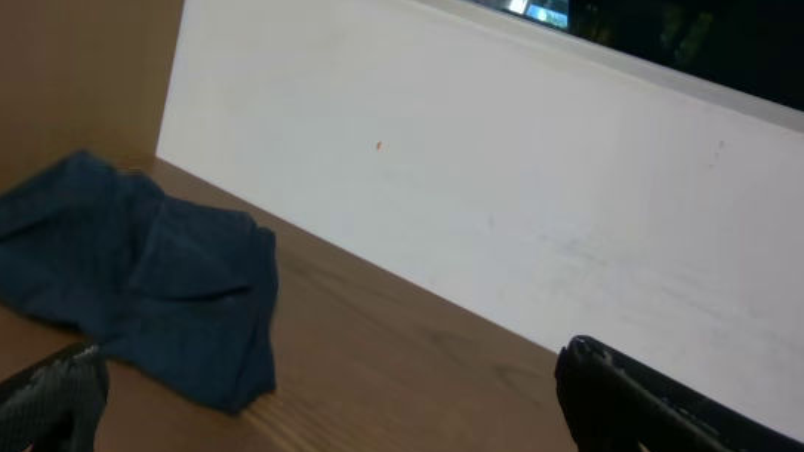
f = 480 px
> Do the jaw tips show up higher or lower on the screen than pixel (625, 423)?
higher
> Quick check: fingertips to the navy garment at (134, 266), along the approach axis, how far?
317 millimetres
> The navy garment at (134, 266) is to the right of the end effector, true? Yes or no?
no
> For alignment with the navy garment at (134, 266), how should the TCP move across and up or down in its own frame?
195 millimetres left / 195 millimetres down
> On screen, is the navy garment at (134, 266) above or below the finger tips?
above
